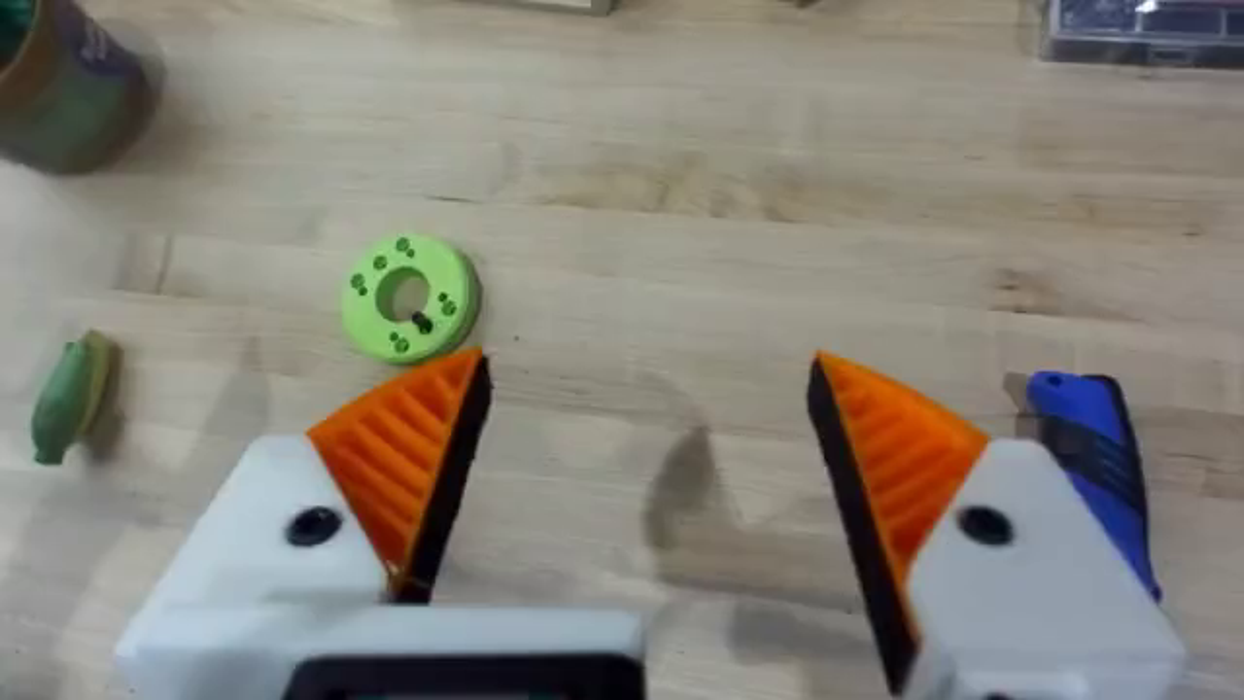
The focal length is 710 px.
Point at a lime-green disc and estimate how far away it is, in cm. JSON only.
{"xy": [403, 341], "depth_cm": 45.6}
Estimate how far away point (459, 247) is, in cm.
48.3
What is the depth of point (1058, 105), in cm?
43.5
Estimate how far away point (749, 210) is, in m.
0.454
